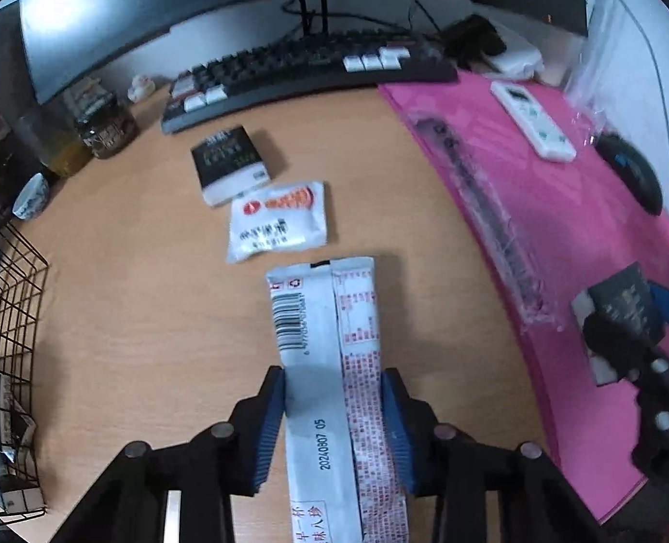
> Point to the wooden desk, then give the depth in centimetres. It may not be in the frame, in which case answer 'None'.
x=141, y=307, 17 cm
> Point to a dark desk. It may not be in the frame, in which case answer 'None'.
None
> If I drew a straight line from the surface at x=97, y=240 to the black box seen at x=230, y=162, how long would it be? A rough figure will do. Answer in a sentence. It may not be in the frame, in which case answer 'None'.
From the surface at x=97, y=240 to the black box seen at x=230, y=162 it is 14 cm.
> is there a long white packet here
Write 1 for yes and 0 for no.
1
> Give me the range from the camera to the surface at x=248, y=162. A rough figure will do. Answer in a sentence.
In camera coordinates, the surface at x=248, y=162 has a depth of 19 cm.
